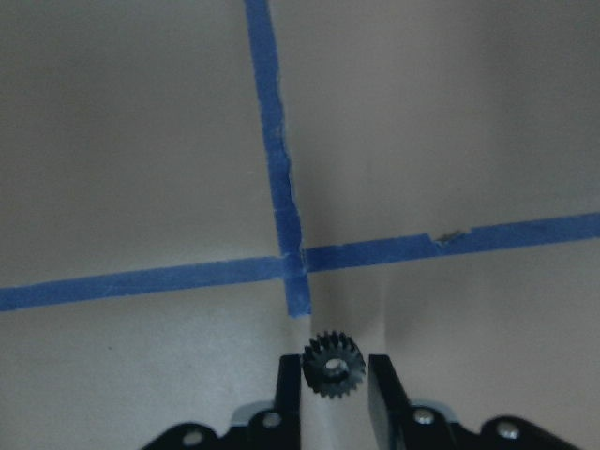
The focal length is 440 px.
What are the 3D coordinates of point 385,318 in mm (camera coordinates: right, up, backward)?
(34, -38, -177)

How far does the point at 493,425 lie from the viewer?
10.8 centimetres

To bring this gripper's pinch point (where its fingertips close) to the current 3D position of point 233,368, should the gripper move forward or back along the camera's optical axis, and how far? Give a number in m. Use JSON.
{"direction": "forward", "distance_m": 0.024}

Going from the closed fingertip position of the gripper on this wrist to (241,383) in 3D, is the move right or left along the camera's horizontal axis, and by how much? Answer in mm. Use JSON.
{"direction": "left", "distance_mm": 37}

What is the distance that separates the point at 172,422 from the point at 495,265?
0.151 metres

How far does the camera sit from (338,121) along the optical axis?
0.555 ft

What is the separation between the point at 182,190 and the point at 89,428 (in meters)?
0.114

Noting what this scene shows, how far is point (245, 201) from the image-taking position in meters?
0.175

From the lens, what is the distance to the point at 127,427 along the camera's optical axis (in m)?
0.190

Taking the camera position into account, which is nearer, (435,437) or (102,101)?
(435,437)

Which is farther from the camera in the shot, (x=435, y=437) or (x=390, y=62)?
(x=390, y=62)

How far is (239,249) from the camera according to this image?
17.8cm

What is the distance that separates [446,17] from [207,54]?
92mm

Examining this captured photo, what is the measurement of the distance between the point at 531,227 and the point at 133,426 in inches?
7.30

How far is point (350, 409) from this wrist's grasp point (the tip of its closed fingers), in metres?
0.031

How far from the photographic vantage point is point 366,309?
177mm

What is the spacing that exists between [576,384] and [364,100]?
0.143 metres

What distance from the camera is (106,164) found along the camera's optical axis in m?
0.177

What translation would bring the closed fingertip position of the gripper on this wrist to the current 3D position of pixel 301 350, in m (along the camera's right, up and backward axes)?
(-0.012, 0.006, -0.021)

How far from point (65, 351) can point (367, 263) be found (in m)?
0.135

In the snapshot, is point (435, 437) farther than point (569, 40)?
No

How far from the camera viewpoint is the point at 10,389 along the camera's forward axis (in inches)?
7.53

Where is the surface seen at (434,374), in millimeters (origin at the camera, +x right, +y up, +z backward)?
(54, -61, -179)

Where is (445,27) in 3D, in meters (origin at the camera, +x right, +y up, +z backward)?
(0.054, 0.074, -0.163)

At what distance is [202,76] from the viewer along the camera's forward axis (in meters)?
0.170
